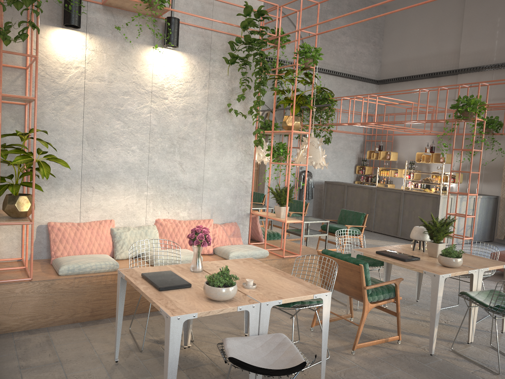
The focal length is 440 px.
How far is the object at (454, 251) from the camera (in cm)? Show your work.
Edge pixels: (443, 252), (464, 252)
Physical size ~ 26.6 cm
Size in the image = 464 - 443 = 21 px
Depth = focal length * physical size / size in the image = 440 * 26.6 / 21 = 557.3 cm
